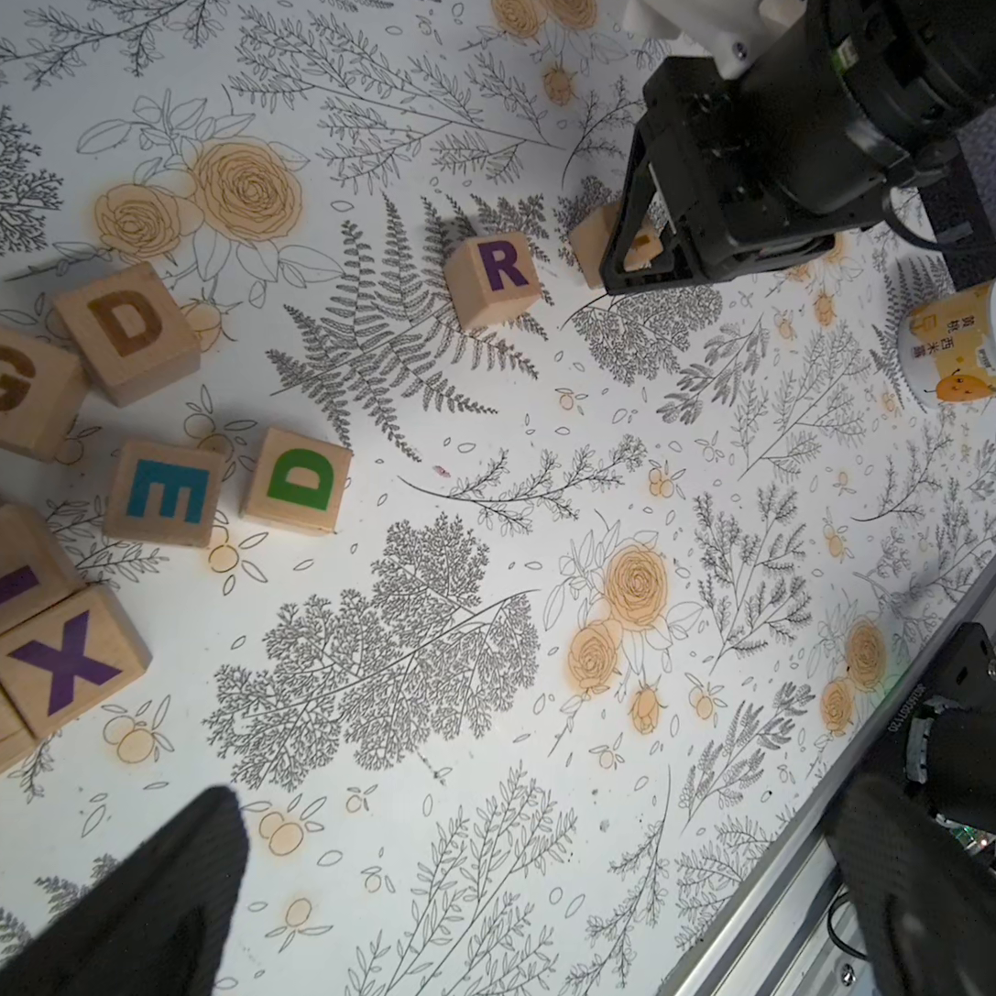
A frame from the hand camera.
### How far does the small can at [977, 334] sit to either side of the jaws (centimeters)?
Probably 29.1 centimeters right.

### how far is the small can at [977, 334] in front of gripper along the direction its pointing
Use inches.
Looks like 13.2 inches.

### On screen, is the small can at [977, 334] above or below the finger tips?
The small can at [977, 334] appears above the finger tips in the photo.

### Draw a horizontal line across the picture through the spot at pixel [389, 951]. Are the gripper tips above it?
Yes.

